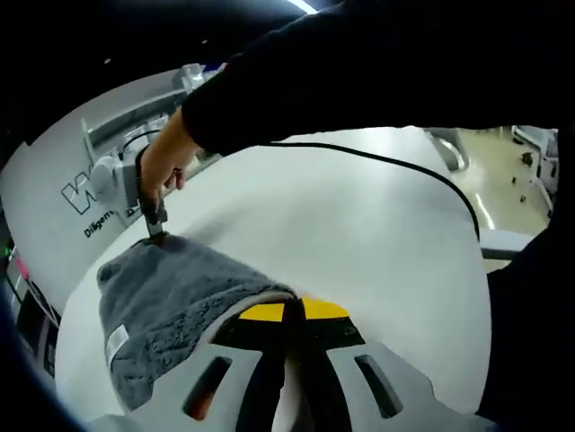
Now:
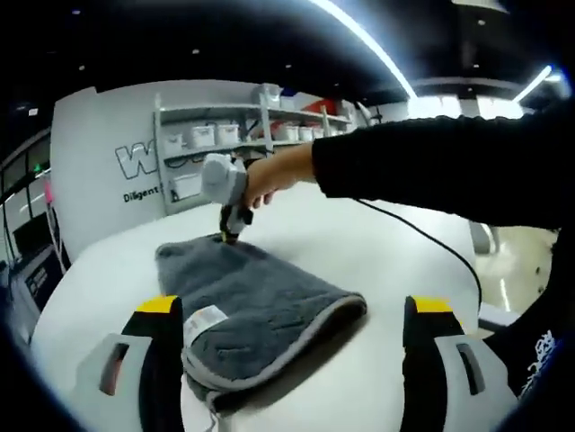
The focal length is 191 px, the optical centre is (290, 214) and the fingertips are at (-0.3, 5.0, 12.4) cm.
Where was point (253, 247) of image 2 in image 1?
[178, 238]
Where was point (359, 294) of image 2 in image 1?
[284, 287]
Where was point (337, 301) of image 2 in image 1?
[238, 304]
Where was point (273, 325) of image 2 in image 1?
[158, 346]
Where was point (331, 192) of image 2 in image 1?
[221, 149]
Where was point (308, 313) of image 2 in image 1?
[195, 327]
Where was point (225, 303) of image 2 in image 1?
[136, 320]
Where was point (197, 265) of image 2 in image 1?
[123, 280]
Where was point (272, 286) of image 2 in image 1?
[179, 286]
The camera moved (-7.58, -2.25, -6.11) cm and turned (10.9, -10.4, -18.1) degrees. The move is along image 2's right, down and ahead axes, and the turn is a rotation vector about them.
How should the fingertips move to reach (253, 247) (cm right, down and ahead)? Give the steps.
Match in image 1: (178, 238)
Lens distortion: too large to triangulate
Depth ≈ 32.6 cm
Right of the camera = (x − centre x) × depth ÷ focal length = (253 − 290) × 32.6 ÷ 191 = -6.3 cm
Down from the camera = (y − centre y) × depth ÷ focal length = (247 − 214) × 32.6 ÷ 191 = 5.6 cm
Offset = (right, down, depth) − fingertips = (-6.3, 5.6, 32.6) − (-0.3, 5.0, 12.4) = (-6.0, 0.6, 20.2) cm
Between the fingers? no
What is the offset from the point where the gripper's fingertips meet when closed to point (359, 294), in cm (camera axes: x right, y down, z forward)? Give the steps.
Match in image 1: (284, 287)
Lens distortion: too large to triangulate
Depth ≈ 16.8 cm
Right of the camera ≈ 6.9 cm
Down from the camera ≈ 7.9 cm
Offset = (right, down, depth) − fingertips = (6.9, 7.9, 16.8) − (-0.3, 5.0, 12.4) = (7.2, 2.9, 4.4) cm
Between the fingers? no
